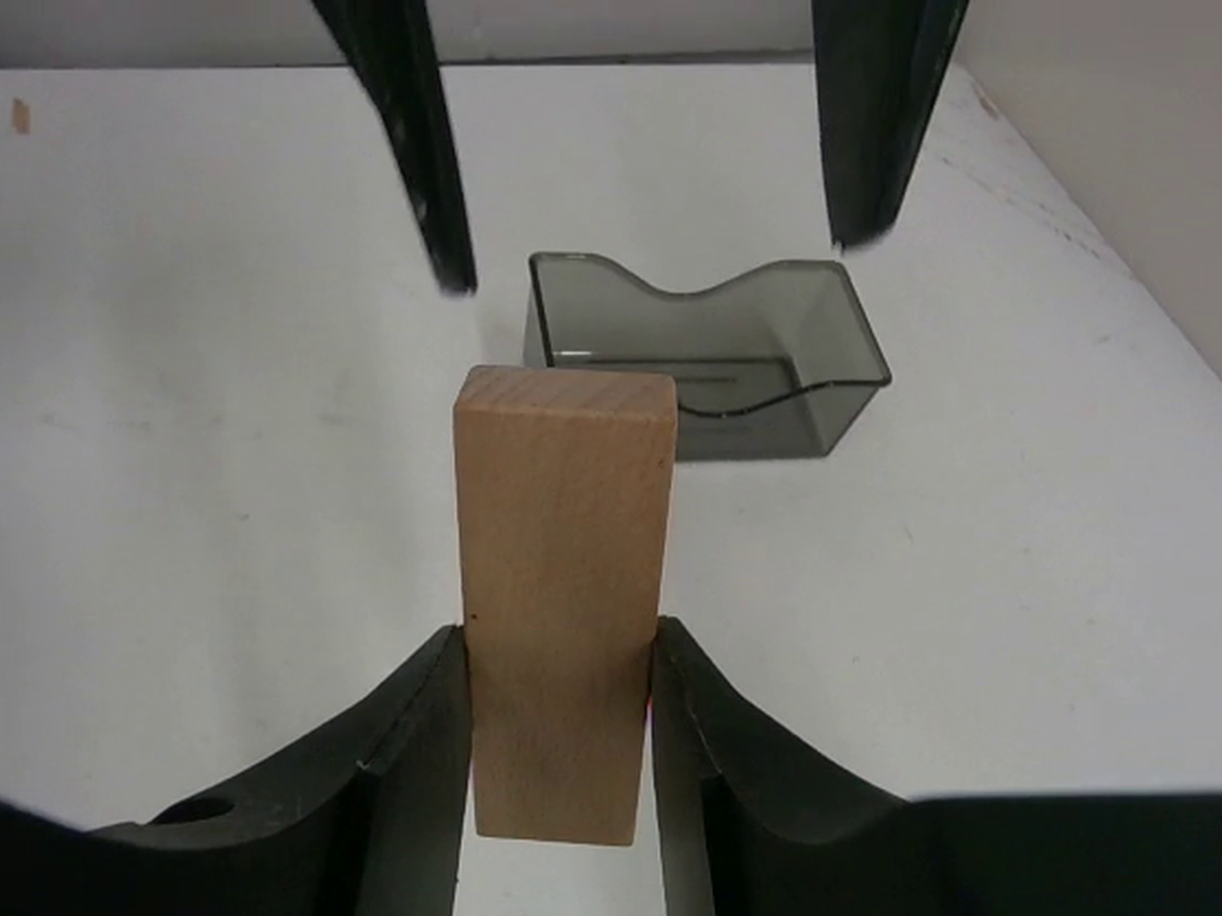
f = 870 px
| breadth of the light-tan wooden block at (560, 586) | 1.2 inches |
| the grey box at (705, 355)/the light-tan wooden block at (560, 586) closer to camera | The light-tan wooden block |
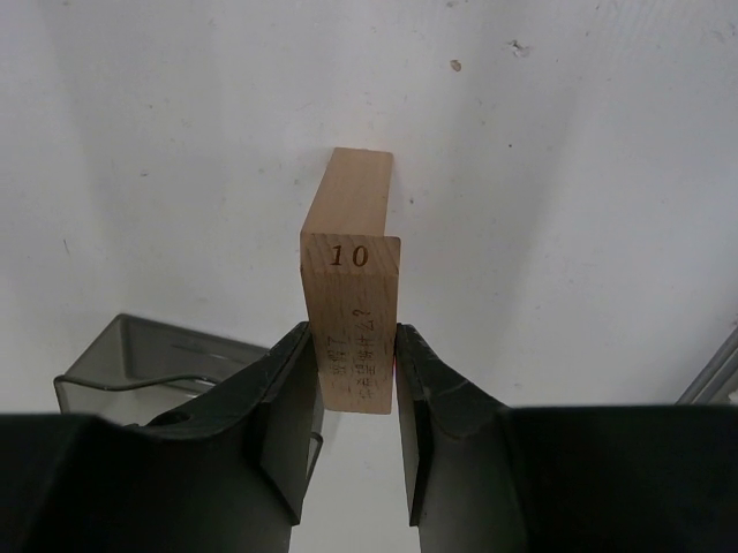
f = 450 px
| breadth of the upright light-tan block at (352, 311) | 1.0 inches |
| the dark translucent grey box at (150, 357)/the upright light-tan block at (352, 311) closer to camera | The upright light-tan block |
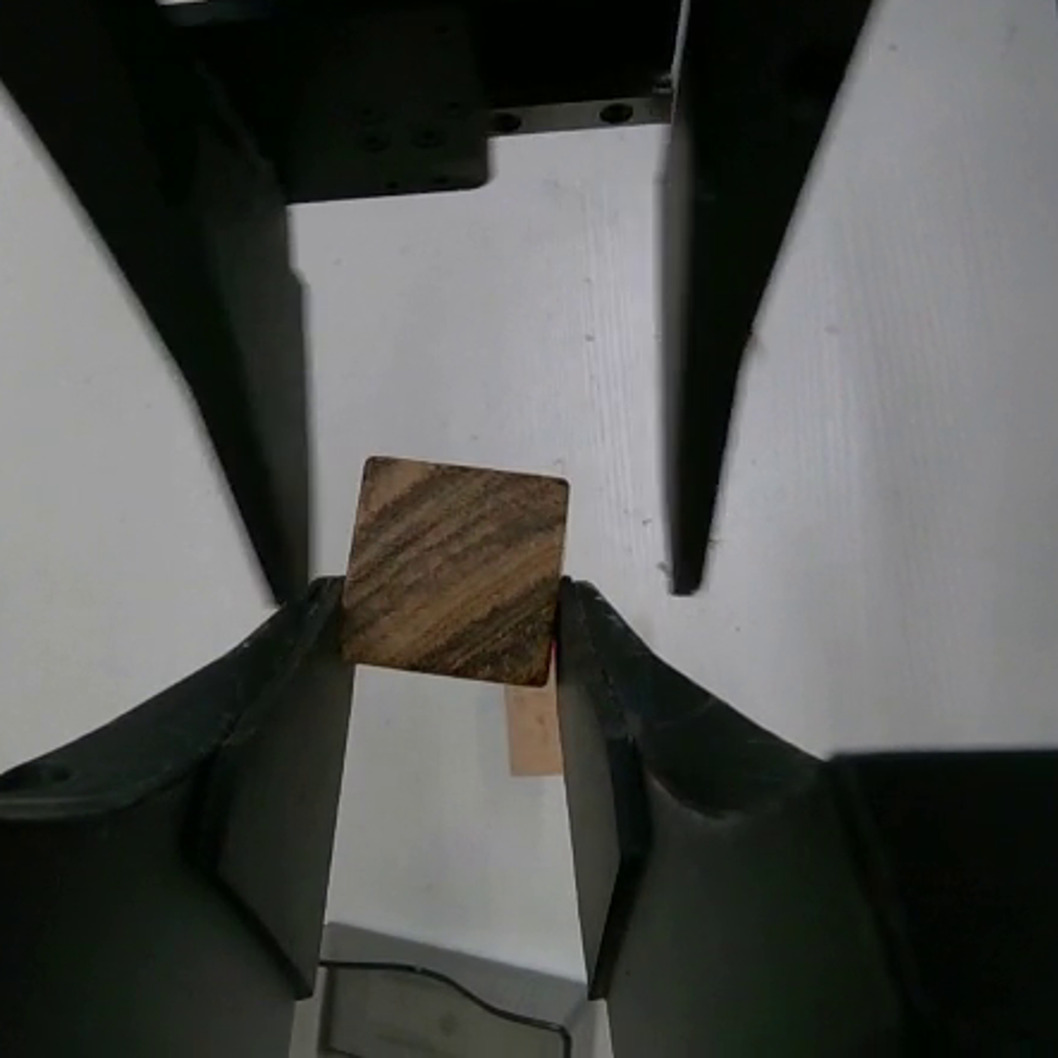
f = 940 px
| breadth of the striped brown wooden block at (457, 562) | 1.2 inches |
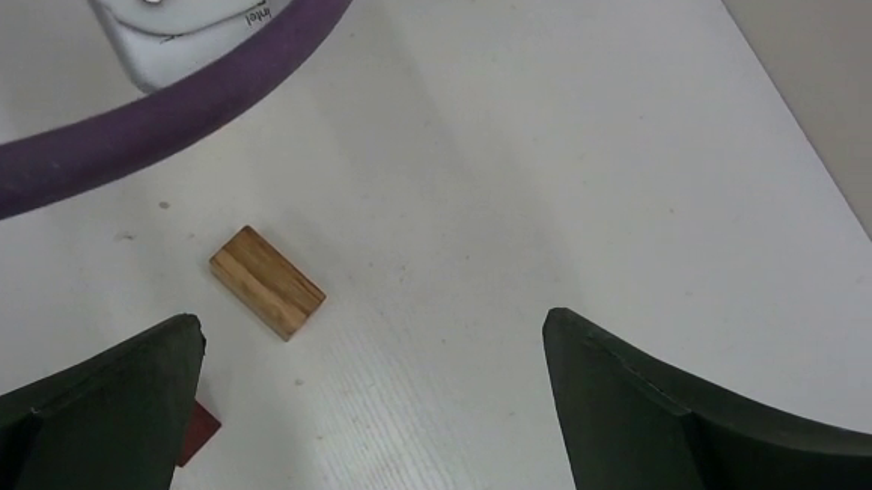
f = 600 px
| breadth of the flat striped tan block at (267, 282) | 1.3 inches |
